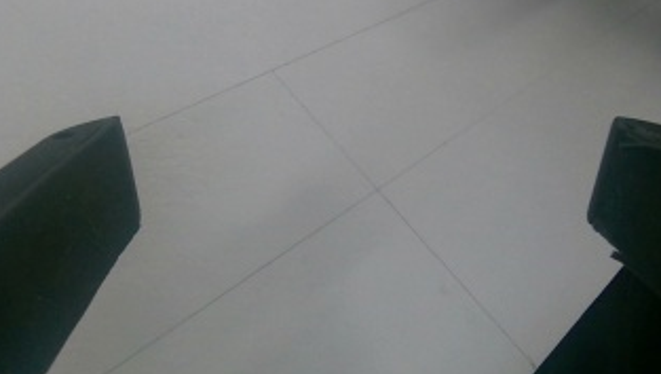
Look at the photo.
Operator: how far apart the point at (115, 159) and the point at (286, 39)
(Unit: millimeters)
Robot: 216 mm
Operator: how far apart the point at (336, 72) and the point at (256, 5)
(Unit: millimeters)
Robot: 71 mm
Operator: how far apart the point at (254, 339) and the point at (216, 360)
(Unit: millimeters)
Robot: 17 mm
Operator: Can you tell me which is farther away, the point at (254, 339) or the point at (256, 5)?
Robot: the point at (256, 5)
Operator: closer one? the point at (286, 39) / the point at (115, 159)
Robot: the point at (115, 159)
